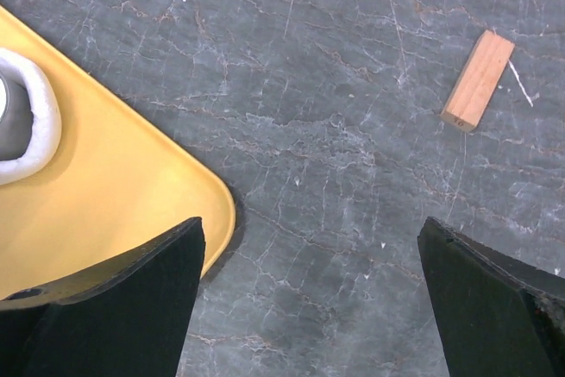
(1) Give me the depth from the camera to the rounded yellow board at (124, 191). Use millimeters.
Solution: 249 millimeters
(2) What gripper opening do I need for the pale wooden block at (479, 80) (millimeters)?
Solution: 27 millimeters
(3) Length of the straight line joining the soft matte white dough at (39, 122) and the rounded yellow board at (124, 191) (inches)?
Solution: 2.6 inches
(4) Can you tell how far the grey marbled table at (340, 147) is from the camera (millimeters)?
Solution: 265 millimeters
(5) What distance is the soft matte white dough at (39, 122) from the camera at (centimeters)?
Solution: 23.4 centimeters
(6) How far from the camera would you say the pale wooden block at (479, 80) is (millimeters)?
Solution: 266 millimeters
